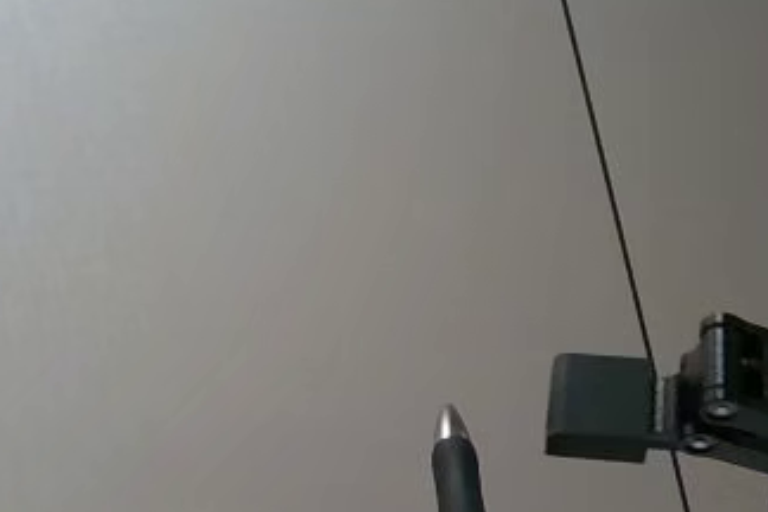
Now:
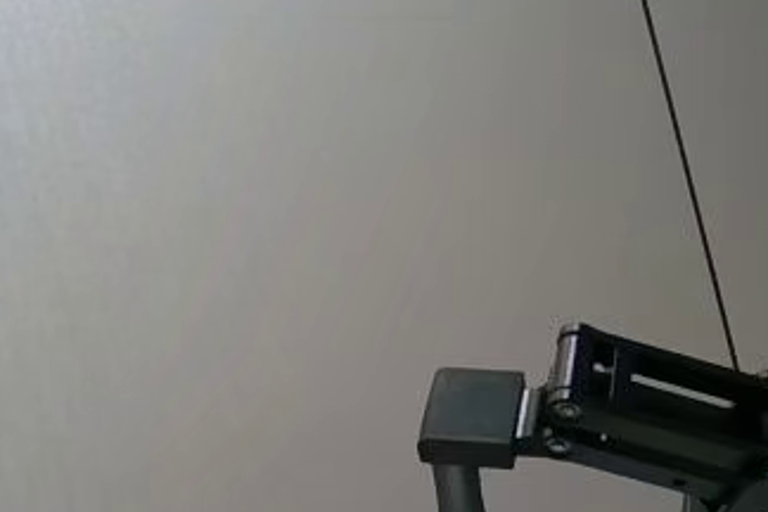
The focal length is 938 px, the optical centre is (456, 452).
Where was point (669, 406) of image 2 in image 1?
moved
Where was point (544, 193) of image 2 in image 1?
[468, 215]
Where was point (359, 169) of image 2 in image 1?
[277, 188]
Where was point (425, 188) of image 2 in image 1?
[346, 209]
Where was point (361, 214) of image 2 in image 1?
[279, 235]
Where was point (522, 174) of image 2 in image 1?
[446, 196]
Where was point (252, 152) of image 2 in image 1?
[164, 170]
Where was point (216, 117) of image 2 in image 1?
[126, 132]
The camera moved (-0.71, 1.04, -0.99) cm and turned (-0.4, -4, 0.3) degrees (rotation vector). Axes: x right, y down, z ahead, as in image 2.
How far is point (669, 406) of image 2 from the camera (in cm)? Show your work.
Same point in image 1: it moved, so can't triangulate
Depth ≈ 17.2 cm
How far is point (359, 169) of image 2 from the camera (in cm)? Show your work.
Same point in image 1: (277, 188)
Lens distortion: small
Without the rotation = (277, 188) rotated by (0.4, 4, -0.3) degrees = (342, 185)
Disparity in x = 342 − 359 = -17 px
Pixels from centre = 342 − 456 = -114 px
Depth = (focal length × move right − pixels from centre × move ahead) / disparity = (938 × (-0.71) − (-114) × (-0.99)) / (-17) = (-665.98 − 112.86) / (-17) = -778.84 / (-17) = 45.8 cm
